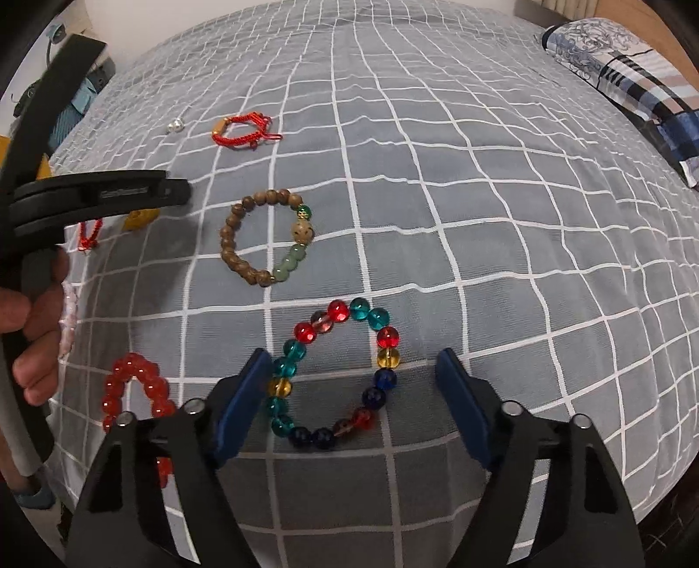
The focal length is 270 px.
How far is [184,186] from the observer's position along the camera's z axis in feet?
0.496

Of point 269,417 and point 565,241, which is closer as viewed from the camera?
point 269,417

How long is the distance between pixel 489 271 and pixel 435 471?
101 millimetres

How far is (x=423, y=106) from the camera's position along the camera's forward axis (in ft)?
0.643

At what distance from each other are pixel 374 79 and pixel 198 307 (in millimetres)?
279

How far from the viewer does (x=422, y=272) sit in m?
0.131

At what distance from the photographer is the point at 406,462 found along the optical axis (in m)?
0.090

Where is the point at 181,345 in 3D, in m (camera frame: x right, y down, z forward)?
(-0.092, 0.032, 0.117)

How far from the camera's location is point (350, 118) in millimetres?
187

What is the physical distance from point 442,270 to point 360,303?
0.147 ft

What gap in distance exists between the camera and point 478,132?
0.179 meters

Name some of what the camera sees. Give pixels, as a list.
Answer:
- red bead bracelet (136, 389)
- wooden bead bracelet (267, 236)
- multicoloured glass bead bracelet (337, 371)

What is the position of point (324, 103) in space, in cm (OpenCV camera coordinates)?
(-3.0, -16.4, 20.3)

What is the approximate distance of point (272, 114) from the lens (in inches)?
7.96

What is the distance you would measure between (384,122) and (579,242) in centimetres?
17.0

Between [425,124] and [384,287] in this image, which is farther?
[425,124]

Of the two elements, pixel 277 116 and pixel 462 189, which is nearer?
pixel 462 189

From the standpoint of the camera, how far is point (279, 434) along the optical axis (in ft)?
0.322
